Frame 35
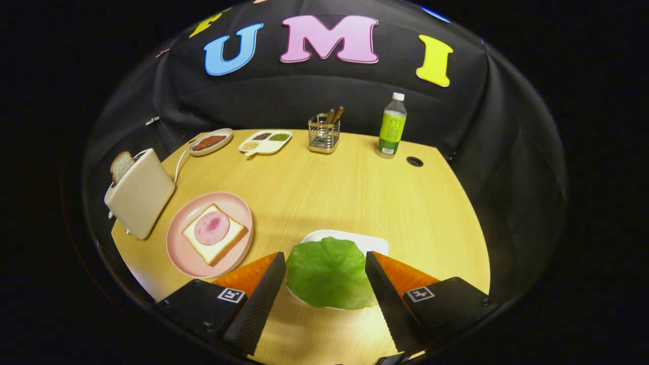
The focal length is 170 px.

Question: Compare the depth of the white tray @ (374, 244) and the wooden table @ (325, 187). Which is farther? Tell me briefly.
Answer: I'd go with the wooden table.

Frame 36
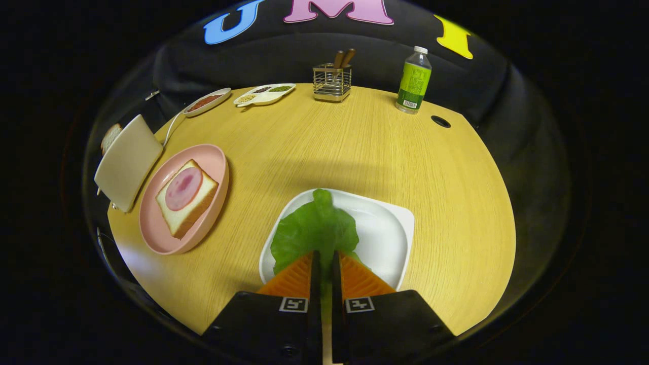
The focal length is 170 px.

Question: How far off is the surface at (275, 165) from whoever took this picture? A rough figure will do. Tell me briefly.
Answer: Somewhere near 22 centimetres.

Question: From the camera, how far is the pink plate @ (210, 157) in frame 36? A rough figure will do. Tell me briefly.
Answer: The pink plate @ (210, 157) in frame 36 sits about 21 centimetres away.

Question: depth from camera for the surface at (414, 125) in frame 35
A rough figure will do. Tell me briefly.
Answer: 61 centimetres from the camera.

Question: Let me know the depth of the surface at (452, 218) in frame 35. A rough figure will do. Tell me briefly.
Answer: Depth: 28 centimetres.

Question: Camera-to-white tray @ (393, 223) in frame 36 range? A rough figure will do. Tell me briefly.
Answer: Maybe 17 centimetres.

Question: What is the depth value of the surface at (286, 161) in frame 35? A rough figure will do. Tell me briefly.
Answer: Roughly 43 centimetres from the viewpoint.

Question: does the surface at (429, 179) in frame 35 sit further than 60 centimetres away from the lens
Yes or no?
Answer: No.

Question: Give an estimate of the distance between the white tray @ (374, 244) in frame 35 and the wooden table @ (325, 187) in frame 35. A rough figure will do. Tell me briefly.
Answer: I get 17 centimetres.

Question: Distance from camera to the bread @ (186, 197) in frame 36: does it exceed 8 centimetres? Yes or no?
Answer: Yes.

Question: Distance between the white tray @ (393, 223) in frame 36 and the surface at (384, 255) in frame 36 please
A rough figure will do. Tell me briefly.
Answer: Around 4 centimetres.

